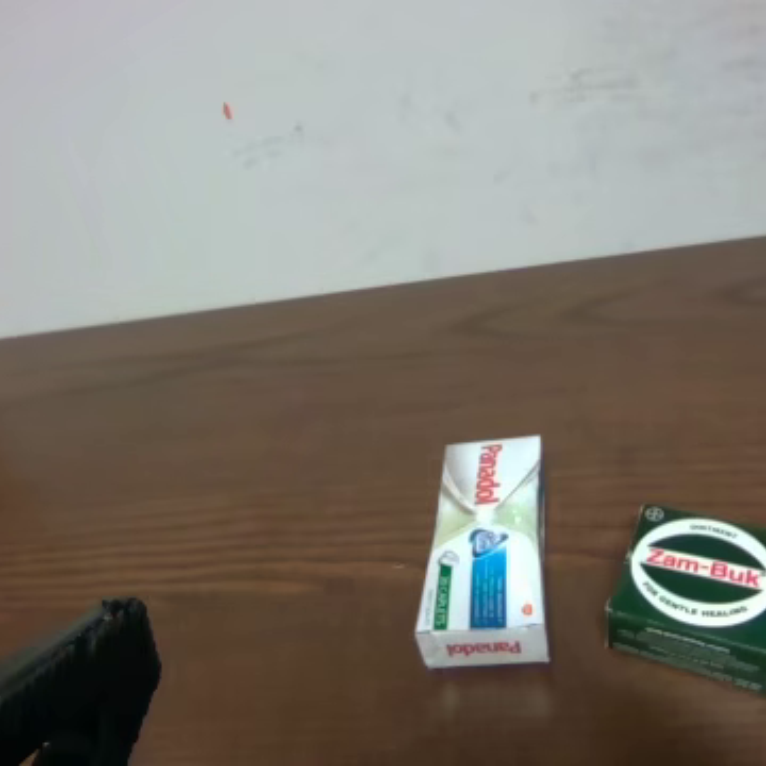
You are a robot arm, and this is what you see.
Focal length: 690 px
To fit around the white rectangular carton, the fingers should spread 1.9 inches.
The vector from the dark green square box at pixel (703, 588) to the white rectangular carton at pixel (481, 615) has a length of 3.4 inches.
The range from the camera to the white rectangular carton is 10.6 inches.
